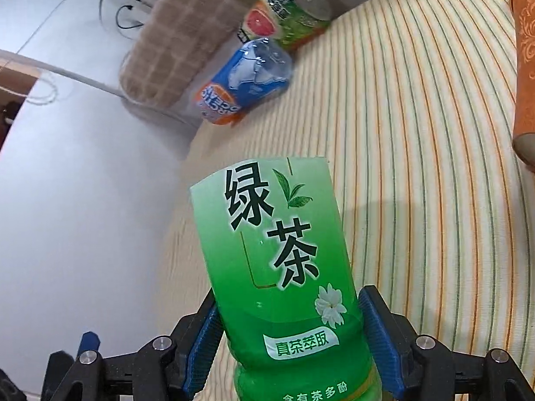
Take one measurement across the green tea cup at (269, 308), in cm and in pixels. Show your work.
Real size ≈ 5.5 cm
Edge pixels: (222, 321), (354, 285)
Size in pixels = √((354 - 222)² + (321 - 285)²) = 137 px
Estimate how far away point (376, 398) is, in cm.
9.5
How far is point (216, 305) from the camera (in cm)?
10.4
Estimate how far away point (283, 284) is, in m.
0.097
